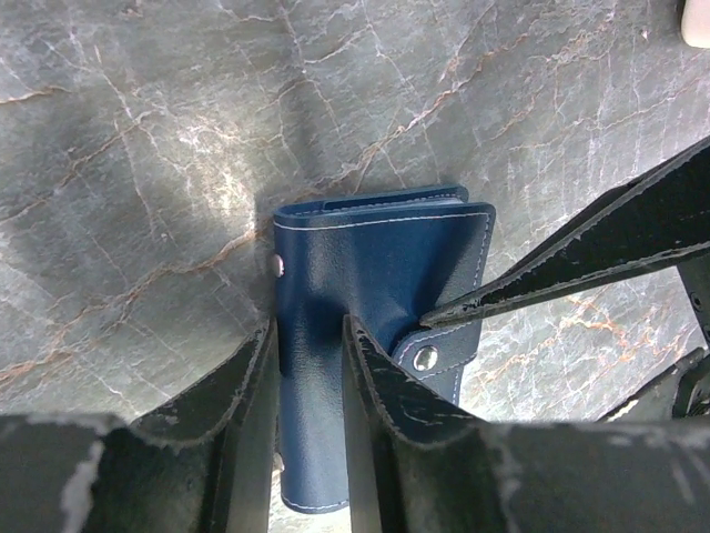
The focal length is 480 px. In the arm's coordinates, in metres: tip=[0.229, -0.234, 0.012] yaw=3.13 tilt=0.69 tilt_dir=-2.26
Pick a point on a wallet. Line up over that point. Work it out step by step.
Wallet: at (381, 254)
Going straight down, the gripper lands at: (308, 327)
Offset right in the image: about 0.022 m
Offset up in the image: about 0.023 m
Image right, in the arm's axes = (cos(yaw), sin(yaw)) = (cos(3.13), sin(3.13)) = (-1.000, 0.012)
Image up, in the arm's axes = (-sin(yaw), cos(yaw)) = (-0.012, -1.000)
Move = offset right * image right + offset up * image up = 0.022 * (-1.000, 0.012) + 0.023 * (-0.012, -1.000) = (-0.022, -0.023) m
Target = tip + move = (0.229, -0.234) + (-0.022, -0.023) = (0.207, -0.257) m
Length of the move = sqrt((-0.022)^2 + (-0.023)^2) = 0.032 m
Lined up before the move (within 0.02 m)? 0.032 >= 0.02, so no
